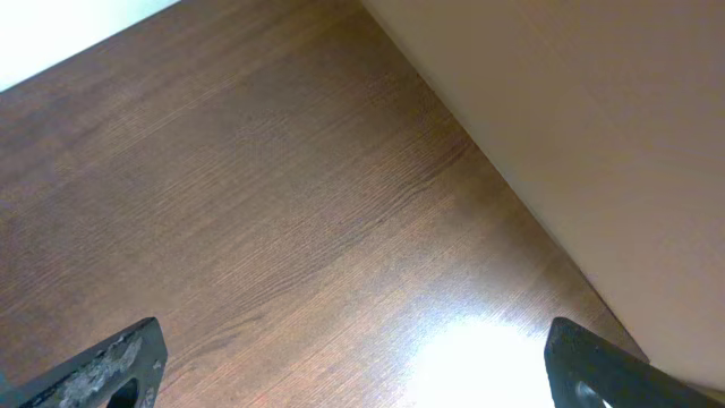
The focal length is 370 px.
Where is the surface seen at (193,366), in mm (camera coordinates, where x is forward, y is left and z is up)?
(427, 194, -192)

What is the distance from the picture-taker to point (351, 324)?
46.2cm

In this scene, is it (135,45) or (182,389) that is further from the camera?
(135,45)

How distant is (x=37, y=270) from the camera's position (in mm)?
424

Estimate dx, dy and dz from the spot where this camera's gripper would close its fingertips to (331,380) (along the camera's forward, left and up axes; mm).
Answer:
(351, 34, -181)

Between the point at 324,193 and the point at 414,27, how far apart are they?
25.7cm

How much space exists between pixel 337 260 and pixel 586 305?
0.355m

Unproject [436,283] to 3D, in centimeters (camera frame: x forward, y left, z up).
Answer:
(48.7, -10.3, -10.8)

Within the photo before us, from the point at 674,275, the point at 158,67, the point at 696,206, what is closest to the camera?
the point at 696,206

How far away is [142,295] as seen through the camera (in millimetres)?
434

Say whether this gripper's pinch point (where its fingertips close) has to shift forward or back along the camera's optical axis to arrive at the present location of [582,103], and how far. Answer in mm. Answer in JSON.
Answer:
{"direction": "forward", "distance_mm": 261}

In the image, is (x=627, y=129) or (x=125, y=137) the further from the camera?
(x=125, y=137)

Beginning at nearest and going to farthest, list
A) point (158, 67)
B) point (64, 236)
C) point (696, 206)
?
point (696, 206), point (64, 236), point (158, 67)

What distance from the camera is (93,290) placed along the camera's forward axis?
1.403 feet

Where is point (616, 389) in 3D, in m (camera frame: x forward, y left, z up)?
(0.070, -0.050, -0.036)

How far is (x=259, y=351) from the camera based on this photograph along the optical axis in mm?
441

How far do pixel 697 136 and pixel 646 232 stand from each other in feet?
0.429

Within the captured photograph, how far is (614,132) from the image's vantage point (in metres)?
0.345

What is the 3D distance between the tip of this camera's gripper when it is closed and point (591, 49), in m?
0.346

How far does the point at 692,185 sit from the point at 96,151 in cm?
63.8

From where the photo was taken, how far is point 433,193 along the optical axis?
513 millimetres

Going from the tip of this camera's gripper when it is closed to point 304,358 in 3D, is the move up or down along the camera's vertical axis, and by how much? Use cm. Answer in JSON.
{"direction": "down", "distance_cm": 15.5}

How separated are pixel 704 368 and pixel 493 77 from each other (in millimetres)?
423

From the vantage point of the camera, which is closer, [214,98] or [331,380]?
[331,380]

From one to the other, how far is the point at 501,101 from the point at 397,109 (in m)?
0.146

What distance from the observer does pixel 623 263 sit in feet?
1.426

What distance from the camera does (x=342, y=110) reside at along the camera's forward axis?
518 mm
